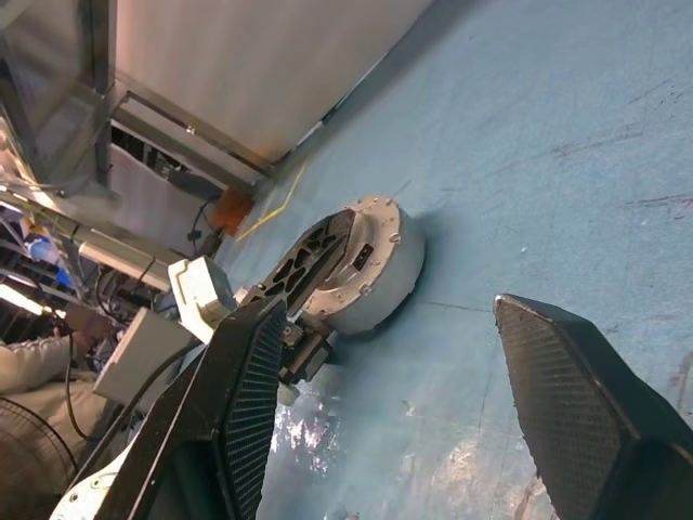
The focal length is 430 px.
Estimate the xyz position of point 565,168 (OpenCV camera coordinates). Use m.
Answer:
(0.107, -0.045, 0.202)

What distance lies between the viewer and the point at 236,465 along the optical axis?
67 millimetres

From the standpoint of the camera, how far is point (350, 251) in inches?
10.29

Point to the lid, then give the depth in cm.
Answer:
(368, 250), 25.8 cm

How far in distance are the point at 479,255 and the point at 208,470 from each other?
190 millimetres

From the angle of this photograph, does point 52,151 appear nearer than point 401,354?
No

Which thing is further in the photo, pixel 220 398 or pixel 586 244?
pixel 586 244

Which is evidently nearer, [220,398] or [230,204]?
[220,398]

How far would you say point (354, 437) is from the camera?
23.7cm

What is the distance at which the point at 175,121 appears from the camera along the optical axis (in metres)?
0.894

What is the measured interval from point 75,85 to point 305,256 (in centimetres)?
71.8

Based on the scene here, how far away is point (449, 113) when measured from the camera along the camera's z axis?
343 millimetres

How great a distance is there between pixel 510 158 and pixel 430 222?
6.4 centimetres

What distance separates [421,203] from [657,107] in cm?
15.4

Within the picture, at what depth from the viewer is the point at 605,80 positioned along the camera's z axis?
20.8 cm

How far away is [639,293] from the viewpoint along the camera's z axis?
14.4 centimetres

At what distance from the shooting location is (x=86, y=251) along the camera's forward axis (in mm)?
890

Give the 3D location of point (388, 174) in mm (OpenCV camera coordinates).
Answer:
(43, -79, 391)
